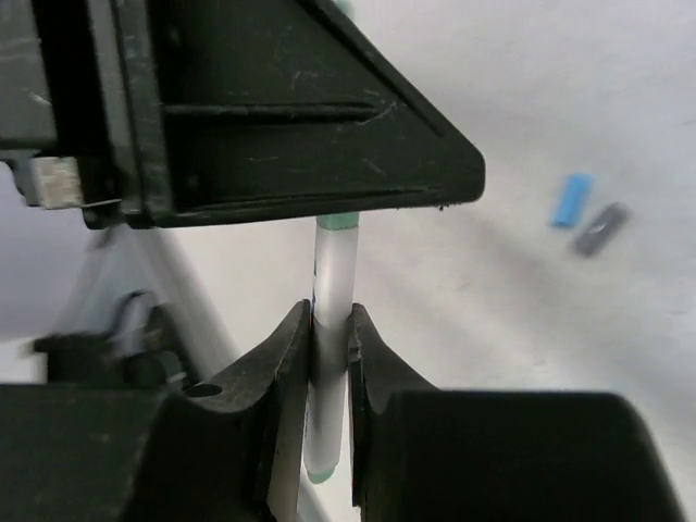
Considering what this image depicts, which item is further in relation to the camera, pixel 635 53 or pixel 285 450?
pixel 635 53

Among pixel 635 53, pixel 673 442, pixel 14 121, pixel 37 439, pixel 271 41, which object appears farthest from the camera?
pixel 635 53

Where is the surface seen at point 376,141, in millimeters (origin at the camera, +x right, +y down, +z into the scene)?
(7, -32, 108)

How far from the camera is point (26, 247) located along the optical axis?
0.594m

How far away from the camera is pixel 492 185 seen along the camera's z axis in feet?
0.919

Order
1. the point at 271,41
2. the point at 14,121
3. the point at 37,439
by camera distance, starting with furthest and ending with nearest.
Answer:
the point at 271,41 → the point at 14,121 → the point at 37,439

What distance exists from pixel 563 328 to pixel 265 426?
0.226m

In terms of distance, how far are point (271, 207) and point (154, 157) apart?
1.07 inches

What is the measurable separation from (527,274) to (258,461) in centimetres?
23.5

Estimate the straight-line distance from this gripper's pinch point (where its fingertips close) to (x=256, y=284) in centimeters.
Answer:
25.8

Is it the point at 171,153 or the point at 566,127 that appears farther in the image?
the point at 566,127

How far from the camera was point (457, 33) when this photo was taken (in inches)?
12.19

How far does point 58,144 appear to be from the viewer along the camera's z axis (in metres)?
0.075

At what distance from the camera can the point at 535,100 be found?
27.1 cm

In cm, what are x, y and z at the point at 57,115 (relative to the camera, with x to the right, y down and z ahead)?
(-5.2, -2.7, 7.5)

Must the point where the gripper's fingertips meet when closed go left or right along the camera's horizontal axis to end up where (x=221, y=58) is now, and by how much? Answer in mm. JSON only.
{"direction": "left", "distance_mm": 21}

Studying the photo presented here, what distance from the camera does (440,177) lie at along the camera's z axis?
114 millimetres

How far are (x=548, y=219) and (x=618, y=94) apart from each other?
0.264ft

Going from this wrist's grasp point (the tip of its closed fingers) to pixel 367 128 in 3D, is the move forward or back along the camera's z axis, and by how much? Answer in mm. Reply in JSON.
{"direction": "back", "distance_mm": 43}

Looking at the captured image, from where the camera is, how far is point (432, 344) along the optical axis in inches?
11.37

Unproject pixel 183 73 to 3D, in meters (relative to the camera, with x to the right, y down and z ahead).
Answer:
(-0.035, -0.041, 0.090)

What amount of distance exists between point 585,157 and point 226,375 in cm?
24.8

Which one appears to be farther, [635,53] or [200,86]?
[635,53]

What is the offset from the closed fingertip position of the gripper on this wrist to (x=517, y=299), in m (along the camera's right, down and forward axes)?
(0.110, 0.003, 0.112)

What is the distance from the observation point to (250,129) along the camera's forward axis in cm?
9.7

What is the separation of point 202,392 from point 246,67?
6.8 centimetres

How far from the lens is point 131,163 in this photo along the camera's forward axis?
3.24 inches
